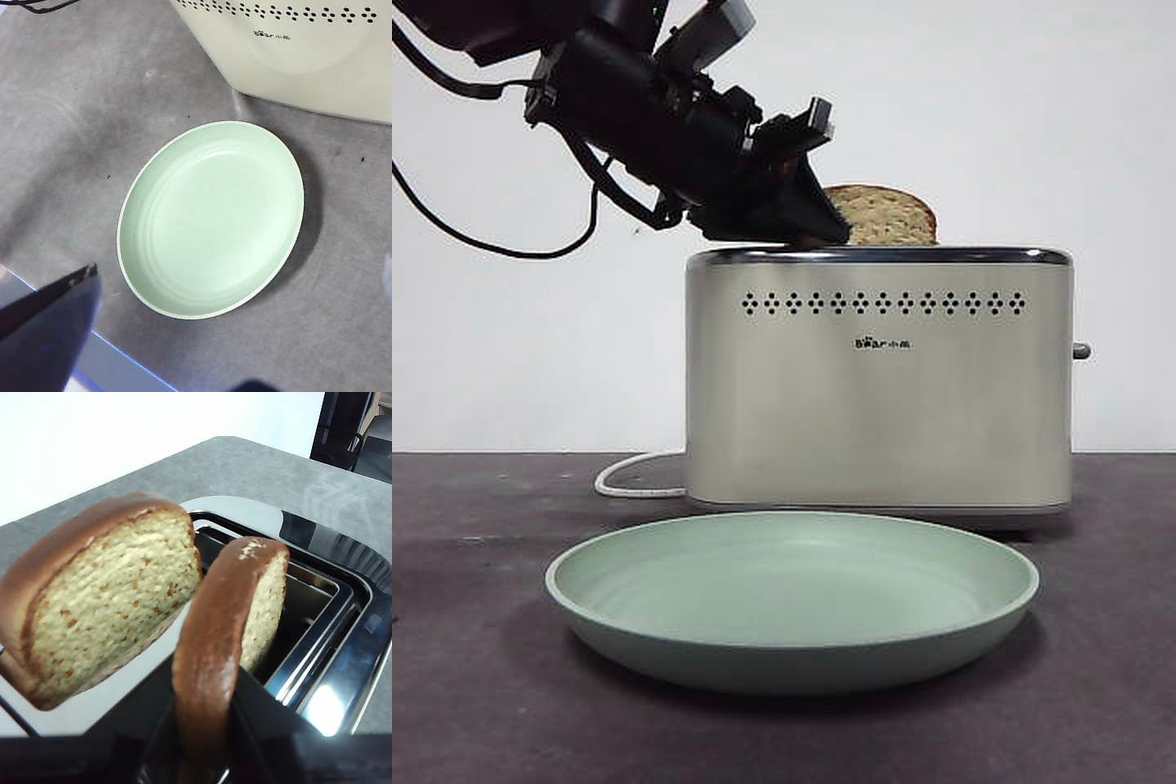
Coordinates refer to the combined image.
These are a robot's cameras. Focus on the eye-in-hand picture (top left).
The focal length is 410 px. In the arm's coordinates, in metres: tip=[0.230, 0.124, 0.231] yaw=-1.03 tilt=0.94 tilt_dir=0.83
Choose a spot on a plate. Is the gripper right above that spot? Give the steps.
Plate: pixel (212, 217)
Spot straight below the gripper: (350, 364)
Offset right in the image ≈ -0.116 m
Offset up in the image ≈ 0.139 m
Image right, in the arm's axes = (cos(yaw), sin(yaw)) = (cos(-1.03), sin(-1.03)) = (0.515, -0.857)
Image up, in the arm's axes = (-sin(yaw), cos(yaw)) = (0.857, 0.515)
Move = offset right · image right + offset up · image up = -0.116 · (0.515, -0.857) + 0.139 · (0.857, 0.515) = (0.059, 0.171) m
New position = tip + move = (0.230, 0.124) + (0.059, 0.171) = (0.289, 0.295) m
Distance to move = √(0.059² + 0.171²) = 0.181 m
Lined up (within 0.02 m)? 0.181 ≥ 0.02, so no
